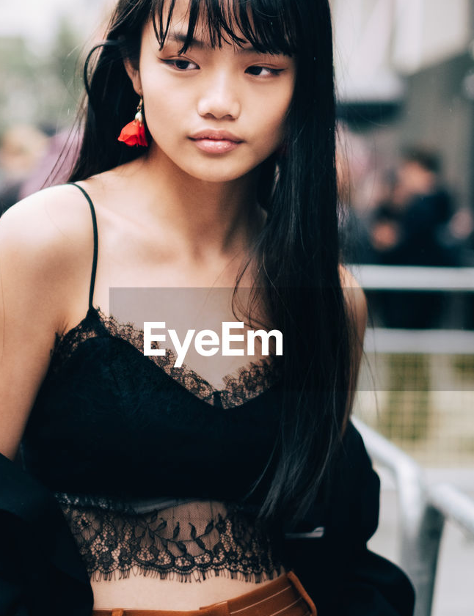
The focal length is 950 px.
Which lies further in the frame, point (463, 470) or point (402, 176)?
point (402, 176)

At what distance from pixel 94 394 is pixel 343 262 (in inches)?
20.0

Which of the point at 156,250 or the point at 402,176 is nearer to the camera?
the point at 156,250

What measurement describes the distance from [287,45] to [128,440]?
0.56 m

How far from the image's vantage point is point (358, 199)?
6889 mm

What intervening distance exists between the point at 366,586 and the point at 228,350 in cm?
46

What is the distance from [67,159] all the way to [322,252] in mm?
589

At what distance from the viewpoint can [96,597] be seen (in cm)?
124

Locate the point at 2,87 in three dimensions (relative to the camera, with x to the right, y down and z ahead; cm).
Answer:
(-872, -820, 3545)

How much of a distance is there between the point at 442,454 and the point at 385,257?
1.95 metres

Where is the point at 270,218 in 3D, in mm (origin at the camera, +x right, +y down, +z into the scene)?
(50, -134, 1425)

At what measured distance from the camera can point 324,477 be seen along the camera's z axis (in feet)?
4.73

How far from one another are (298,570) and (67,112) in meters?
0.82

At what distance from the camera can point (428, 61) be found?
35.9 feet

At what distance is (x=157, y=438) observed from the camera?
1.23 metres

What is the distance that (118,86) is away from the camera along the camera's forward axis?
1432 millimetres

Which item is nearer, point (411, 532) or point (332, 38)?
point (332, 38)

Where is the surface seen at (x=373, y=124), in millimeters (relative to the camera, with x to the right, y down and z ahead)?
(244, -329, 1719)

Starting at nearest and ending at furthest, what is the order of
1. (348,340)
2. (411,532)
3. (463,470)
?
(348,340) < (411,532) < (463,470)

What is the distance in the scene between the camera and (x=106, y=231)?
4.25ft

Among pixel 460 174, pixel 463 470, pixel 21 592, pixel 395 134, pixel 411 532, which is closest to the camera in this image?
pixel 21 592

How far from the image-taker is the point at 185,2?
4.06 feet

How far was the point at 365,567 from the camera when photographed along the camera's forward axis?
153 centimetres
